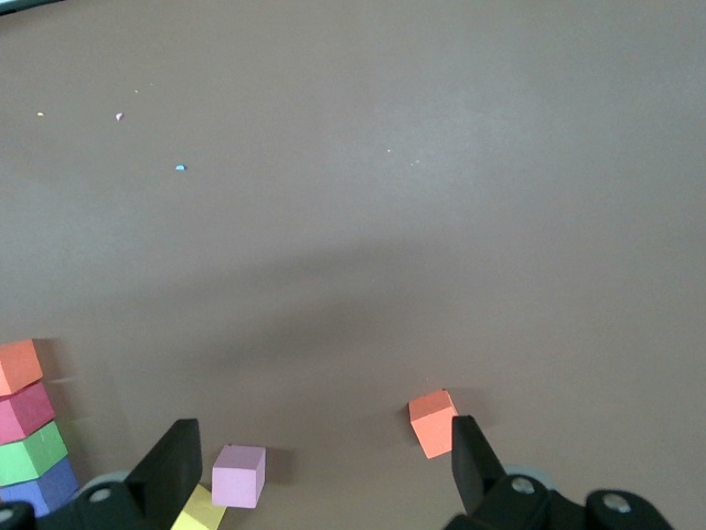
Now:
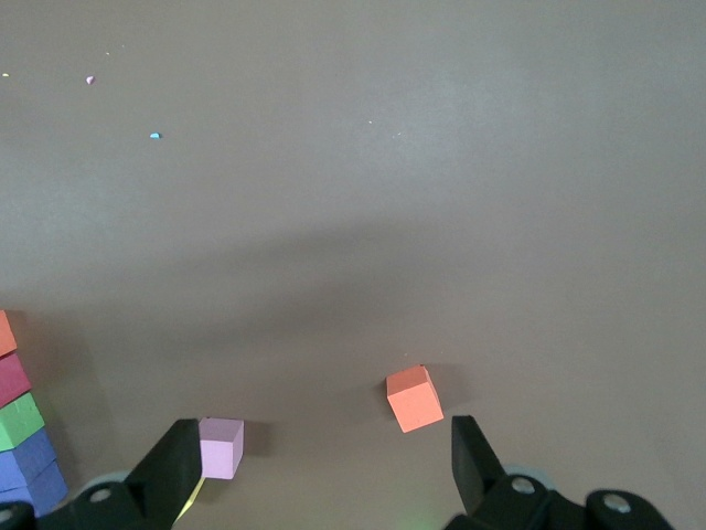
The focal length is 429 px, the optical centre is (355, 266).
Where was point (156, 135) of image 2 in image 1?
[181, 167]
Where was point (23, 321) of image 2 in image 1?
[50, 350]
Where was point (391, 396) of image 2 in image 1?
[414, 422]
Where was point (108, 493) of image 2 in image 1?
on the gripper
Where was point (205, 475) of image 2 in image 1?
[227, 503]
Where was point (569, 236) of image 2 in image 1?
[588, 258]
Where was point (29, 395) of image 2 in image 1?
[53, 424]
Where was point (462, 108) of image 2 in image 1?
[479, 136]
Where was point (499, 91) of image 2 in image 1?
[514, 118]
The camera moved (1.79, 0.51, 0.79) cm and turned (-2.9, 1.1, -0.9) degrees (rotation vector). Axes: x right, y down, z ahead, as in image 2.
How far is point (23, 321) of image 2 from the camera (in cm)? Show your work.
Match in image 1: (50, 350)
Lens distortion: small
With the camera's turn undone = (50, 350) rotated by (2.9, -1.1, 0.9) degrees = (39, 324)
Disparity in x = 39 − 23 = 16 px
Pixels from centre = 39 − 355 = -316 px
Depth = (focal length × move right − pixels from centre × move ahead) / disparity = (429 × 1.79 − (-316) × 0.79) / 16 = (767.91 − (-249.64)) / 16 = 1017.55 / 16 = 63.6 cm
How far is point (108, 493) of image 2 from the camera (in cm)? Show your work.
Match in image 1: it moves with the camera, so can't triangulate
Estimated depth ≈ 10.3 cm
